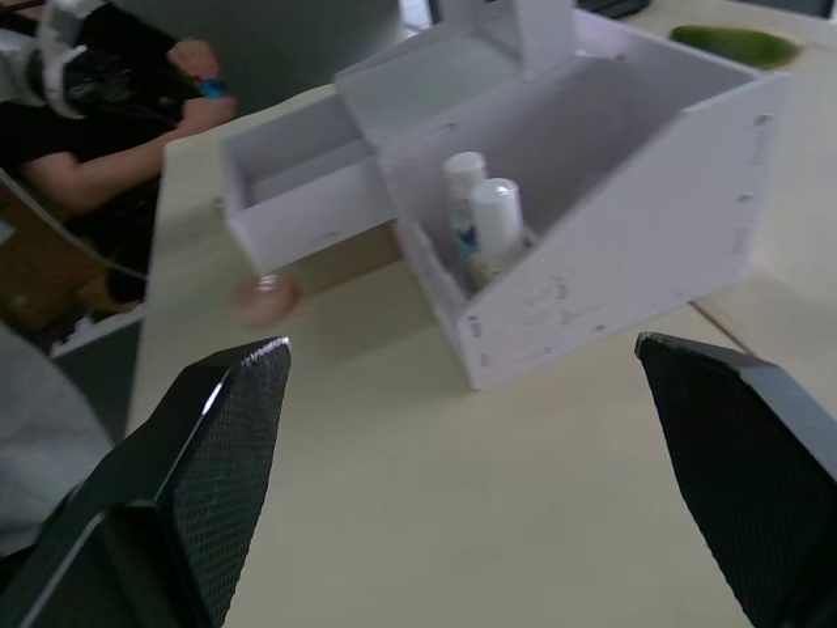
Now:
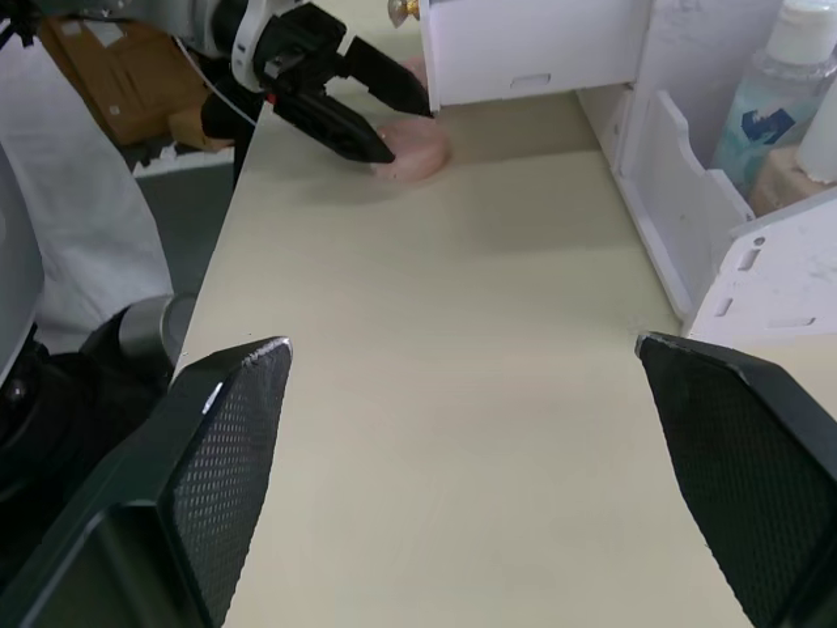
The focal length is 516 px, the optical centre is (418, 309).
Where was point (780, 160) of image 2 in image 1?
[475, 261]
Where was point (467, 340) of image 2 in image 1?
[328, 435]
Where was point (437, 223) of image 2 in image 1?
[296, 350]
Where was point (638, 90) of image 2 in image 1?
[401, 223]
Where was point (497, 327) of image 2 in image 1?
[348, 419]
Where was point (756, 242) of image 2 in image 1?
[471, 319]
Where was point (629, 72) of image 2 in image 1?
[390, 214]
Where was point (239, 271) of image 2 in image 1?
hidden
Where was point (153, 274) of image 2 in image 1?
[93, 446]
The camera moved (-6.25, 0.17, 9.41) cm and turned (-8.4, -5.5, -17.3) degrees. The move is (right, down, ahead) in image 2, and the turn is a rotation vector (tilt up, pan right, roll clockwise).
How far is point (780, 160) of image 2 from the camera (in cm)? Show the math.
Match in image 1: (475, 261)
Lens distortion: small
Corrected for the turn = (475, 261) rotated by (8.4, 5.5, 17.3) degrees = (551, 210)
Parallax in x = 551 − 780 = -229 px
Pixels from centre = 551 − 418 = 133 px
Depth = (focal length × move right − pixels from centre × move ahead) / parallax = (516 × (-6.25) − 133 × 9.41) / (-229) = (-3225 − 1251.53) / (-229) = -4476.53 / (-229) = 19.5 cm
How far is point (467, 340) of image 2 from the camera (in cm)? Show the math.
Match in image 1: (328, 435)
Lens distortion: small
Corrected for the turn = (328, 435) rotated by (8.4, 5.5, 17.3) degrees = (358, 333)
Parallax in x = 358 − 467 = -109 px
Pixels from centre = 358 − 418 = -60 px
Depth = (focal length × move right − pixels from centre × move ahead) / parallax = (516 × (-6.25) − (-60) × 9.41) / (-109) = (-3225 − (-564.6)) / (-109) = -2660.4 / (-109) = 24.4 cm
